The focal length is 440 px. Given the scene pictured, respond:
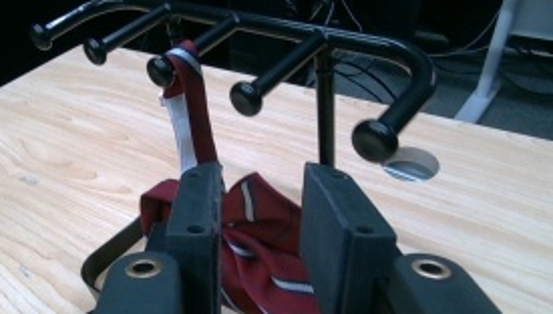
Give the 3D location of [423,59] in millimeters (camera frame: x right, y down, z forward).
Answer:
(47, -31, 150)

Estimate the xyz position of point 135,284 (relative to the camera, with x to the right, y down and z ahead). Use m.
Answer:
(-0.021, 0.019, 0.063)

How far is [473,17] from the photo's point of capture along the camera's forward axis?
1.830m

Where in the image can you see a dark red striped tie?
(258, 236)

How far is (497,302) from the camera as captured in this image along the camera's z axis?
0.957 ft

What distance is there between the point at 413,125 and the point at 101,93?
380mm

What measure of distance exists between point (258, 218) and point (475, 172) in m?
0.273

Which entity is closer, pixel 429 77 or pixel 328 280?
pixel 328 280

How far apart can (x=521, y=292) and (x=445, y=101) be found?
1.469 m

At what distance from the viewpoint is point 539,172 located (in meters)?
0.391

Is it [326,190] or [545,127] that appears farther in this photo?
[545,127]

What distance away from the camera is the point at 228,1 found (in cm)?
136.9

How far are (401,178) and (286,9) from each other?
1.478 meters

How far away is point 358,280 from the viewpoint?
0.251 feet

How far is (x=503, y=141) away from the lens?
1.400 feet

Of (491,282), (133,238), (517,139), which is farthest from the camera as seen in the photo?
(517,139)

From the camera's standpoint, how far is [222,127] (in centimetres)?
47.4

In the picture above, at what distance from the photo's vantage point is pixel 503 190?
1.231 ft
